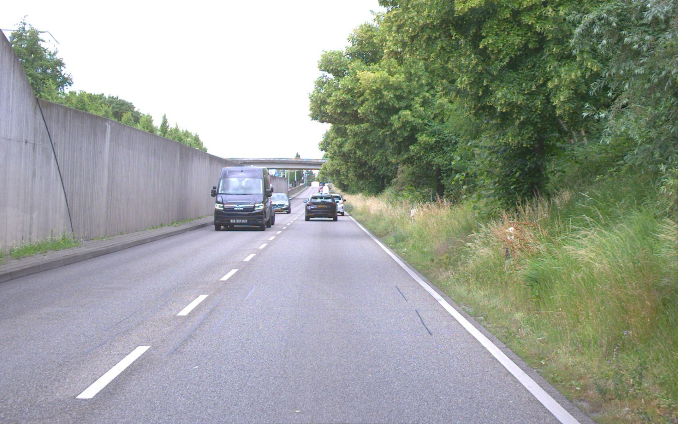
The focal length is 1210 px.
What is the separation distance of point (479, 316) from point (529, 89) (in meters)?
7.37

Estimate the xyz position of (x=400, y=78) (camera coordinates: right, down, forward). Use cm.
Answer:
(212, -424, 4013)

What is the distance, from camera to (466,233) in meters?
27.6

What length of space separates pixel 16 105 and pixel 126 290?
6309mm

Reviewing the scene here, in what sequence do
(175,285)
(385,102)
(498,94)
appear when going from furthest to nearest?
1. (385,102)
2. (498,94)
3. (175,285)

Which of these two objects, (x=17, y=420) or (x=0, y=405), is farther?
(x=0, y=405)

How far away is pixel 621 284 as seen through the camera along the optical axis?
11.4 m

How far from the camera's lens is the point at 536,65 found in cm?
2165

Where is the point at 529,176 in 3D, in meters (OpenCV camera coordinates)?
(3.61, -0.59, 22.63)

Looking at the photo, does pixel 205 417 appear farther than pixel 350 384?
No

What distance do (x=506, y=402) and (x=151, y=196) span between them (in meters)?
31.5

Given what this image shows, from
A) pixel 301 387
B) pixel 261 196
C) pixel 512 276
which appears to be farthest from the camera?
pixel 261 196

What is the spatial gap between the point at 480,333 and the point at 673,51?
6.14 meters

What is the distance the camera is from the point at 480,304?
54.3 ft

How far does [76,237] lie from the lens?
28.4m

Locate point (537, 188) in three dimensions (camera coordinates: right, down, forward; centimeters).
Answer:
(380, -37, 2290)

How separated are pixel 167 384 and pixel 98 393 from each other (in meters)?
0.62

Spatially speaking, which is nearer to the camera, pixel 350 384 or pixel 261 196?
pixel 350 384

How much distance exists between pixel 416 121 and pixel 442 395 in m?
31.2

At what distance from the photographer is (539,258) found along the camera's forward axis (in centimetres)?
1595

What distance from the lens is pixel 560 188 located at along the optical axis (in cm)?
2423

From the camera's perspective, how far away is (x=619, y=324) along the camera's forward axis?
1141cm

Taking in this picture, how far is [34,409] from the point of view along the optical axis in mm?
8514
